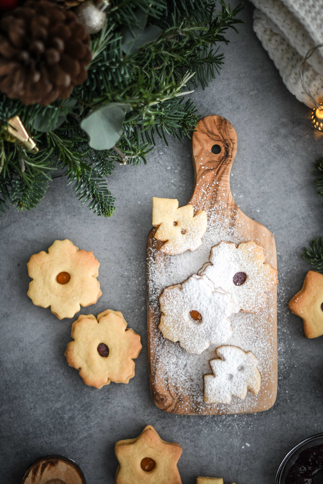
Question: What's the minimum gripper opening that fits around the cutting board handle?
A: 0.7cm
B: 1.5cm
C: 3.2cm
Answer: C

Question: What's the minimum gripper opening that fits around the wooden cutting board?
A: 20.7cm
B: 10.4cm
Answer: B

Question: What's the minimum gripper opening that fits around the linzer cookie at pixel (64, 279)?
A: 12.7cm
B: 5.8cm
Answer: B

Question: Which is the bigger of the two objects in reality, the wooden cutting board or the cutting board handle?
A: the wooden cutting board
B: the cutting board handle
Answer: A

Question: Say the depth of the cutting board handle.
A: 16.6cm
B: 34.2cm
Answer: B

